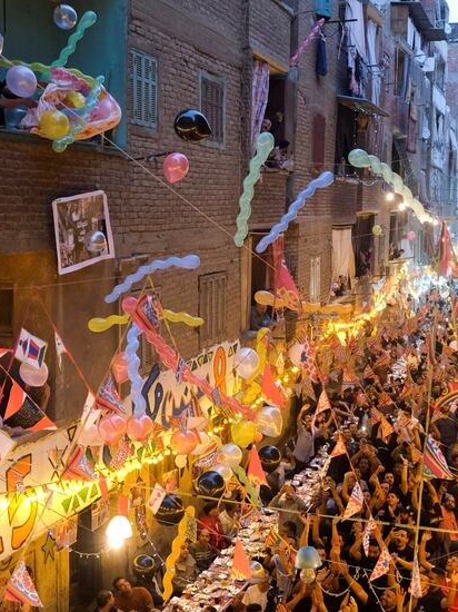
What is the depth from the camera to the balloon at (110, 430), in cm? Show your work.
Edge pixels: (110, 413), (110, 444)
True span across the line of sight ≈ 30.6 cm
Span in the image = 444 - 413 = 31 px
Focal length ≈ 800 px
Depth = focal length * true span / span in the image = 800 * 30.6 / 31 = 789.7 cm
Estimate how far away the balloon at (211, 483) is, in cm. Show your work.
Edge pixels: (194, 483), (225, 483)
True span across the line of sight ≈ 31.6 cm
Span in the image = 225 - 194 = 31 px
Depth = focal length * true span / span in the image = 800 * 31.6 / 31 = 815.5 cm
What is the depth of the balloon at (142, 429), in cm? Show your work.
Edge pixels: (126, 427), (154, 427)
True span across the line of sight ≈ 28.3 cm
Span in the image = 154 - 126 = 28 px
Depth = focal length * true span / span in the image = 800 * 28.3 / 28 = 808.6 cm
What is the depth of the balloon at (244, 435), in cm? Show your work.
Edge pixels: (243, 420), (243, 447)
True span across the line of sight ≈ 32.7 cm
Span in the image = 447 - 420 = 27 px
Depth = focal length * true span / span in the image = 800 * 32.7 / 27 = 968.9 cm
